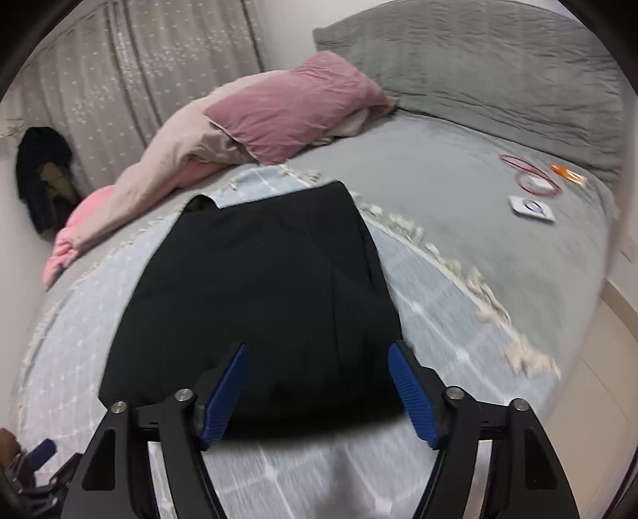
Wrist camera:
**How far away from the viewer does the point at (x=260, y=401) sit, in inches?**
5.8

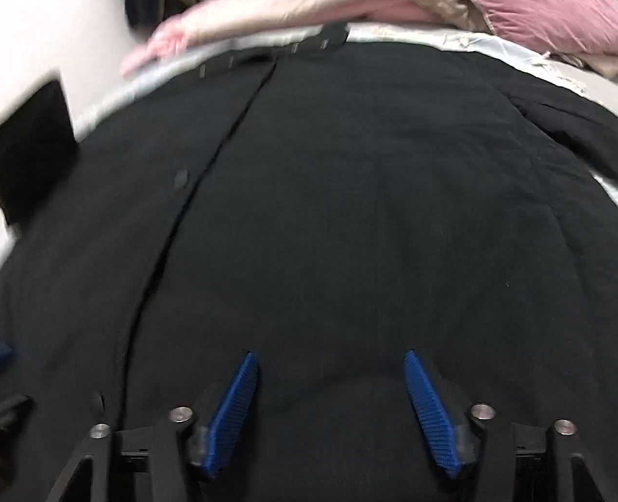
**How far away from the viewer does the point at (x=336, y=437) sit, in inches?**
3.6

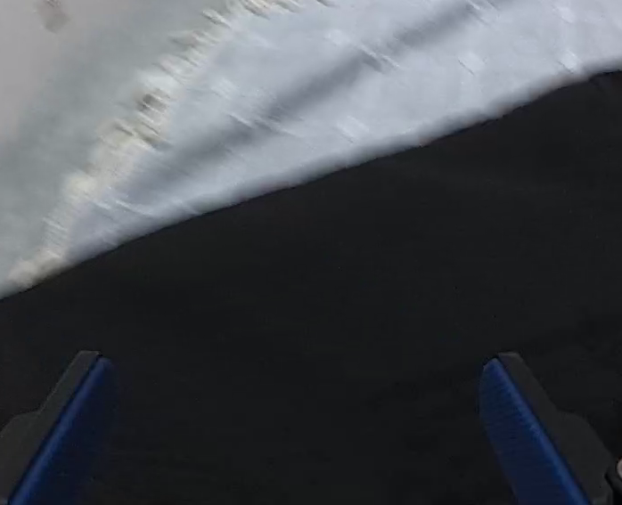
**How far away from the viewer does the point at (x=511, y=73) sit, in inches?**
11.9

